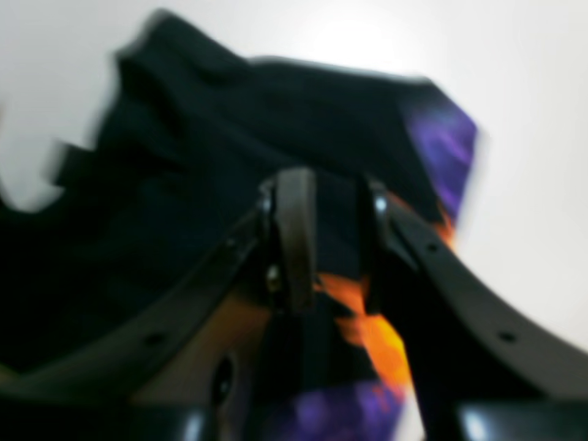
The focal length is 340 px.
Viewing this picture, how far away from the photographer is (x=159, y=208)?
208 mm

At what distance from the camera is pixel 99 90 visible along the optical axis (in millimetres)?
237

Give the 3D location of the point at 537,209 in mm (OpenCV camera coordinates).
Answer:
(159, -7, 201)

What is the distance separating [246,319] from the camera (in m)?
0.084

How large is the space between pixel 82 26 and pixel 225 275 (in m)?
0.260

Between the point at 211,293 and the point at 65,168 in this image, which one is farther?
the point at 65,168

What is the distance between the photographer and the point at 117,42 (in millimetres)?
244

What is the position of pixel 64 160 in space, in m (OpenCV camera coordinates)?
(-0.138, -0.036, 0.221)

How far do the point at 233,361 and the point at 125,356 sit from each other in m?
0.027

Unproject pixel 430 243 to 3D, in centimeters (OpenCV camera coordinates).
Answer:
(3.4, 0.6, 8.0)

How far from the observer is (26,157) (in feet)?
0.746

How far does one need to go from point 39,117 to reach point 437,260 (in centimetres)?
26.3

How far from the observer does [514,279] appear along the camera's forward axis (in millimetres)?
192

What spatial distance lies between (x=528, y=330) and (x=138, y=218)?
0.658 feet

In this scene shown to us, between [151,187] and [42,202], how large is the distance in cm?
6.3

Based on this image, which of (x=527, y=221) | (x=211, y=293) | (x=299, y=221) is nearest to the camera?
(x=211, y=293)

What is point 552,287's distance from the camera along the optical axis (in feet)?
0.624

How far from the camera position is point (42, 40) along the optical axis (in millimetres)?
248

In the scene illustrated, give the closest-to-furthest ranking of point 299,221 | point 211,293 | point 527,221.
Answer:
point 211,293, point 299,221, point 527,221

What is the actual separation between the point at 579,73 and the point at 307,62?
0.201 meters

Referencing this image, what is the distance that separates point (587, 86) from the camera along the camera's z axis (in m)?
0.220

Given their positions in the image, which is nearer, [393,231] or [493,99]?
[393,231]

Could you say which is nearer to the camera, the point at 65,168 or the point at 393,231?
the point at 393,231
